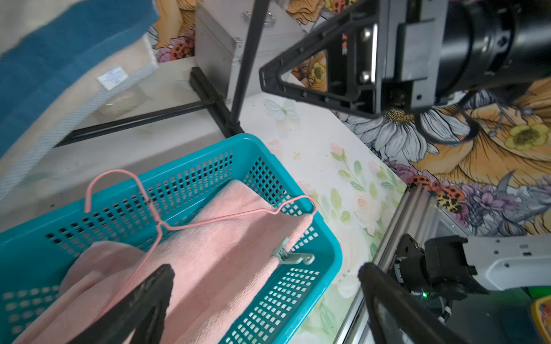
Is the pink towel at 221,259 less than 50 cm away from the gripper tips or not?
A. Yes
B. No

A.

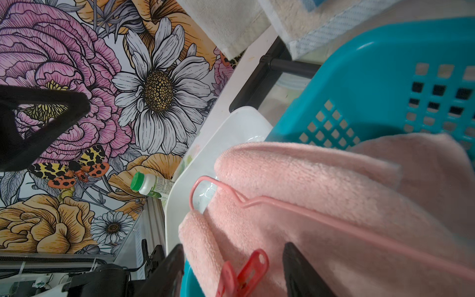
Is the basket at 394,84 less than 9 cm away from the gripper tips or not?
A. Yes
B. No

B.

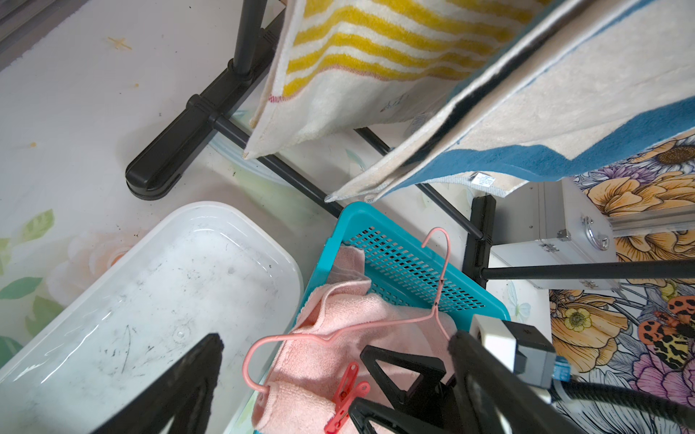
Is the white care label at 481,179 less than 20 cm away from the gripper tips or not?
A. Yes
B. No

B.

